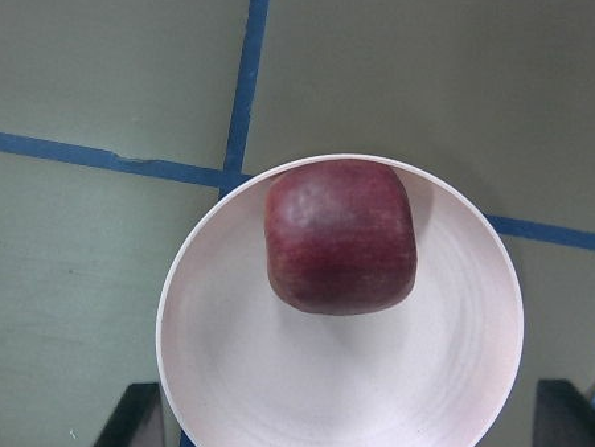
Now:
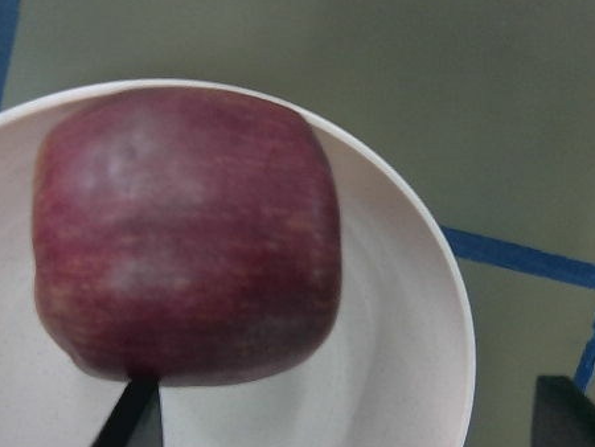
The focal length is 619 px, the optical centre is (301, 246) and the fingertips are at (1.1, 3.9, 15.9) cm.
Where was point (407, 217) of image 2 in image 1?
[470, 218]
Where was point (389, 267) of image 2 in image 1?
[464, 249]
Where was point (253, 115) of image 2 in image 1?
[363, 169]
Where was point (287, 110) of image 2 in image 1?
[381, 164]
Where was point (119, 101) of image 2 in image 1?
[301, 170]
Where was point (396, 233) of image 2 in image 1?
[468, 228]
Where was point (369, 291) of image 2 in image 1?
[453, 264]
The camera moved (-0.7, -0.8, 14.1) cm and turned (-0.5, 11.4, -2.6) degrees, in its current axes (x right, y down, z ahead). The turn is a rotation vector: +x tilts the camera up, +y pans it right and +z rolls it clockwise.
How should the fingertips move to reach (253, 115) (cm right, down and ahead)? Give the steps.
Same point in image 1: (363, 169)
Lens distortion: small
Without the rotation = (363, 169) rotated by (0.5, -11.4, 2.6) degrees = (243, 164)
Shift in y = 164 − 115 = 49 px
Pixels from centre = 164 − 246 = -82 px
Depth = (focal length × move down − pixels from centre × move ahead) ÷ shift = (619 × (-0.8) − (-82) × 14.1) ÷ 49 = (-495.2 − (-1156.2)) ÷ 49 = 661 ÷ 49 = 13.5 cm
Right of the camera = (x − centre x) × depth ÷ focal length = (253 − 301) × 13.5 ÷ 619 = -1.0 cm
Down from the camera = (y − centre y) × depth ÷ focal length = (115 − 246) × 13.5 ÷ 619 = -2.9 cm
From the fingertips = (right, down, depth) − fingertips = (-1.0, -2.9, 13.5) − (1.1, 3.9, 15.9) = (-2.1, -6.8, -2.4) cm
If I closed now, would that point be between the fingertips? no
